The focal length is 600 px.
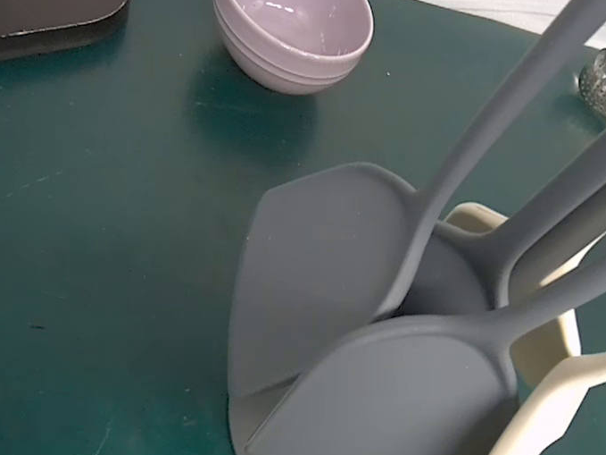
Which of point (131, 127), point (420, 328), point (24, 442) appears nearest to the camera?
point (420, 328)

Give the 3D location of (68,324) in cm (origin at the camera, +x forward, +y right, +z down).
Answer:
(33.1, -12.2, 5.0)

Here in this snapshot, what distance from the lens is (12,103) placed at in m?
0.392

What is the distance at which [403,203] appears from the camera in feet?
0.650

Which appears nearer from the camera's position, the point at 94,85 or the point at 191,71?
the point at 94,85

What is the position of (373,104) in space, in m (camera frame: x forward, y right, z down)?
(0.513, 0.061, -0.093)

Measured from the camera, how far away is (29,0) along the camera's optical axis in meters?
0.412

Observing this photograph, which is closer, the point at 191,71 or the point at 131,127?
the point at 131,127

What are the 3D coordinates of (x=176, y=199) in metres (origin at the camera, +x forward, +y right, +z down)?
(0.395, -0.077, -0.014)

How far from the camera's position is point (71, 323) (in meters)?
0.332

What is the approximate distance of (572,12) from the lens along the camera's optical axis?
136mm

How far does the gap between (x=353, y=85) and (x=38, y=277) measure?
0.288m

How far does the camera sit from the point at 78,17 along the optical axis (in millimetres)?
419

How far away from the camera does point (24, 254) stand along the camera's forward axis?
13.51 inches

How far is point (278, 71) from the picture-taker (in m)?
0.426

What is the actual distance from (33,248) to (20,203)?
27mm

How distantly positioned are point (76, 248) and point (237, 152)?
128 mm

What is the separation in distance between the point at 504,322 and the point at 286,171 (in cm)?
28.9

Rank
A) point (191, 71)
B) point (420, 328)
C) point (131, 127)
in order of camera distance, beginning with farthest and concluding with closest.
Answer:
point (191, 71) → point (131, 127) → point (420, 328)

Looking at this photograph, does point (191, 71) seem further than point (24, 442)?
Yes

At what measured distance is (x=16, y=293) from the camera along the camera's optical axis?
1.085ft

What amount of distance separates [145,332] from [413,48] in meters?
0.366

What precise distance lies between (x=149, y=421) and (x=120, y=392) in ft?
0.068
